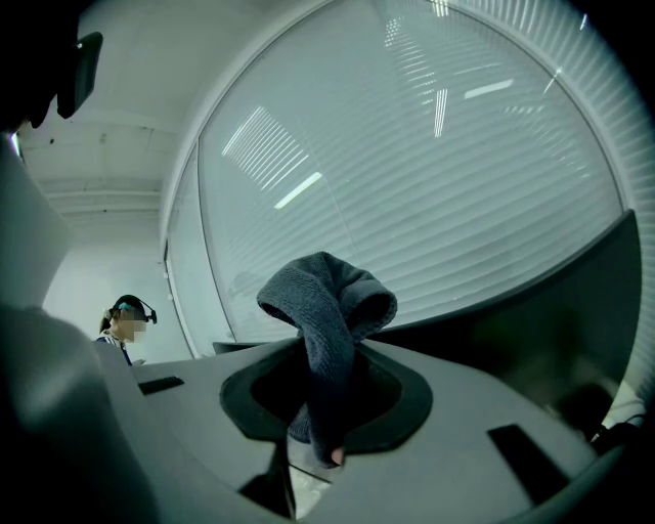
viewer distance to the cloth at (330, 302):
92 millimeters
excess range of point (193, 293) relative to point (245, 323):
329 millimeters
nearest to cam (point (413, 195)|point (237, 244)):
Point (413, 195)
point (337, 129) depth estimate:
302 millimeters
viewer distance to point (336, 237):
334 millimeters
range to point (362, 233):
306 millimeters
distance the cloth at (330, 302) to point (413, 195):
263 millimeters
